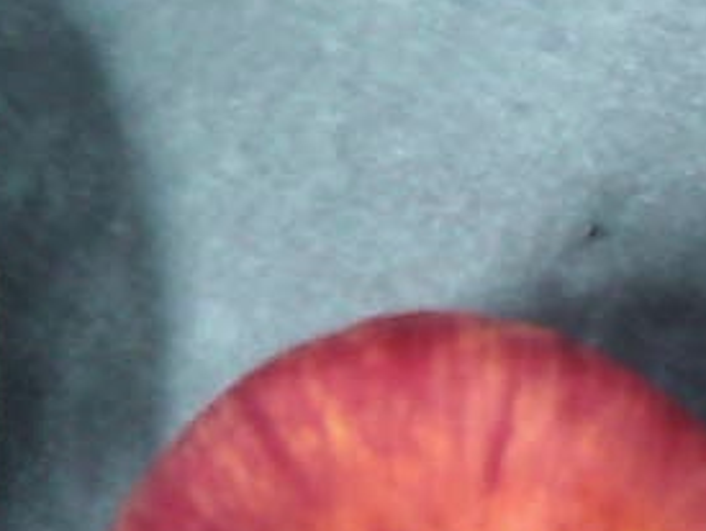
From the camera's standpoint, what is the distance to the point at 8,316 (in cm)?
17.6

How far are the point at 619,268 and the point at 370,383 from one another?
0.073 m

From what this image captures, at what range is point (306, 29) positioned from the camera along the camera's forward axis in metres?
0.173

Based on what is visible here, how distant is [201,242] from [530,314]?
0.161 feet

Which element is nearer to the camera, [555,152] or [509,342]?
[509,342]

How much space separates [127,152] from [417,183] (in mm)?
44

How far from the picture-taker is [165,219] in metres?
0.173

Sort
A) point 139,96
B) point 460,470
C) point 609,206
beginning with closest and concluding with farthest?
1. point 460,470
2. point 609,206
3. point 139,96

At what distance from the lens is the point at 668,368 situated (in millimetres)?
151

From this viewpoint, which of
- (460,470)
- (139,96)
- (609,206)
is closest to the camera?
(460,470)

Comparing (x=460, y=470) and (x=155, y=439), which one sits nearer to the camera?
(x=460, y=470)

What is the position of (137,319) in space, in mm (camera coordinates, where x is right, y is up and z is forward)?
(-31, -8, 171)

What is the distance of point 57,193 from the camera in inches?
7.01

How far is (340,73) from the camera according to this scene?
0.171 metres

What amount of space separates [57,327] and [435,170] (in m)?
0.060

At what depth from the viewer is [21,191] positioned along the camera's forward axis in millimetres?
180

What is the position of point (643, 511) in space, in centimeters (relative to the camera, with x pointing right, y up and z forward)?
(2.3, -1.9, 8.8)

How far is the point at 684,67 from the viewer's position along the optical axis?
158mm

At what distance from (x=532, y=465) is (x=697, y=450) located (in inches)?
0.57

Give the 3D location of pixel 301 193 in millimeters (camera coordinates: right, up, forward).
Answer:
(-7, 10, 168)

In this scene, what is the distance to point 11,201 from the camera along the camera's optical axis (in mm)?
180

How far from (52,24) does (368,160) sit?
5.4 cm

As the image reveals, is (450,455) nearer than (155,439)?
Yes
